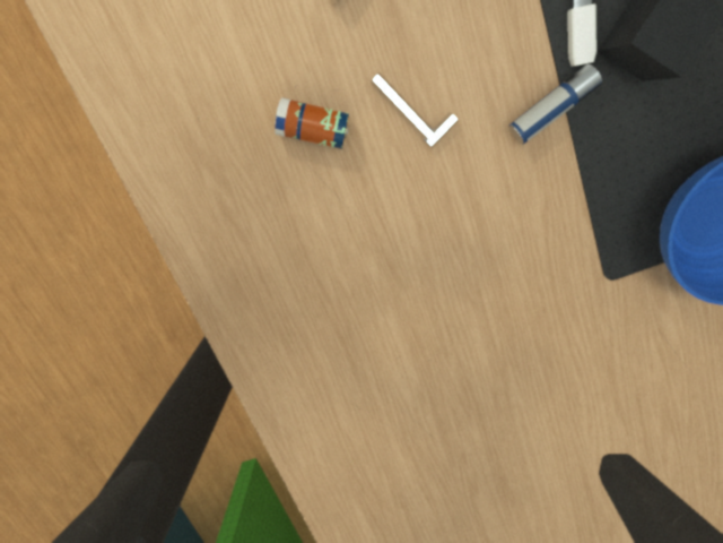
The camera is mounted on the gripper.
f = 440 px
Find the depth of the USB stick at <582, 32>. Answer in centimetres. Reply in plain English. The USB stick at <582, 32> appears at a camera distance of 30.6 centimeters.
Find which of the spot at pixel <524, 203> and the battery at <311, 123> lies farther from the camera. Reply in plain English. Ranking the spot at pixel <524, 203> and the battery at <311, 123> by depth, the farther comes out as the spot at pixel <524, 203>.
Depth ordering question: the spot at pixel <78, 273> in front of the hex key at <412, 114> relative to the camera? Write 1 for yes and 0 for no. 0
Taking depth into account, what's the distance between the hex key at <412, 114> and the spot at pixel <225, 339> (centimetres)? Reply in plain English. As the crow flies, the hex key at <412, 114> to the spot at pixel <225, 339> is 25.0 centimeters.
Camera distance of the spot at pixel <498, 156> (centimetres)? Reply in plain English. The z-distance from the camera to the spot at pixel <498, 156> is 34.7 centimeters.
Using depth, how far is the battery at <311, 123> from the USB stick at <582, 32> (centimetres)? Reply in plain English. The Euclidean distance from the battery at <311, 123> to the USB stick at <582, 32> measures 19.8 centimeters.
